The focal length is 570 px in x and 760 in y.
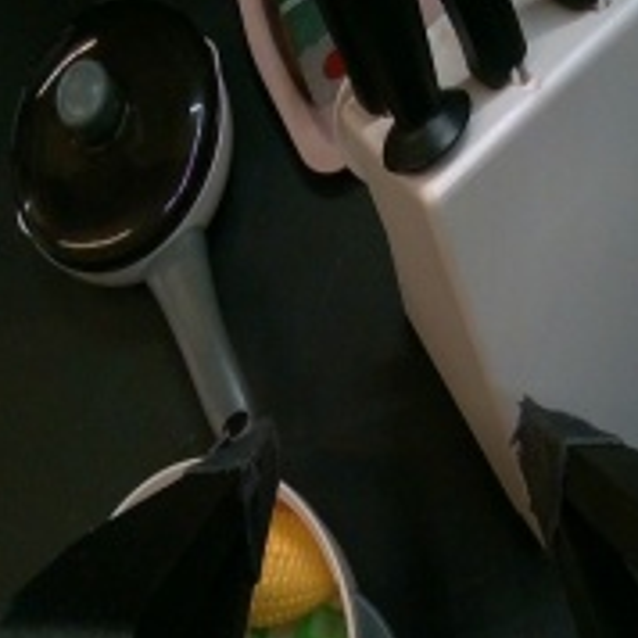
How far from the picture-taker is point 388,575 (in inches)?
9.66

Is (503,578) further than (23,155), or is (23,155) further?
(23,155)

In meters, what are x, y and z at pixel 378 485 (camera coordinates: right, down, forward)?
(0.028, 0.058, 0.258)

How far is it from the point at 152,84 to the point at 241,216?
2.62 inches

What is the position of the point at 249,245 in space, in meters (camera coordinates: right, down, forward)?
(-0.037, -0.029, 0.313)

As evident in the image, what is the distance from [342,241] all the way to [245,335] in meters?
0.062

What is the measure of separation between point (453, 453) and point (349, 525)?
0.178 feet

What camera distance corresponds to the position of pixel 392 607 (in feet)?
0.789

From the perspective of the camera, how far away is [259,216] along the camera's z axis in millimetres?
316

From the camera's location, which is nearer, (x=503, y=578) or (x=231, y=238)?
(x=503, y=578)

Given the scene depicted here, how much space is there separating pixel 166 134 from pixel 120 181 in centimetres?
2.9

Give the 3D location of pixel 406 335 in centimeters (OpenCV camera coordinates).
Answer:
(4.3, 0.6, 27.6)

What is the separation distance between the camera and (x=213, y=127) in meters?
0.296

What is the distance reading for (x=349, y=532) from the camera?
25.5 cm

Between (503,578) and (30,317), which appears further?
(30,317)

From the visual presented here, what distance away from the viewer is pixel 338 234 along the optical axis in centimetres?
30.1

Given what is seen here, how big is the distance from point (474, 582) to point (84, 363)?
222mm

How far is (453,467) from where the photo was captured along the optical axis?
252 mm

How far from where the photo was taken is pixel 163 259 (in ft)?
0.952

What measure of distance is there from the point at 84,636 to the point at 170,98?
0.878ft

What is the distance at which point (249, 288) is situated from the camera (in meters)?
0.305
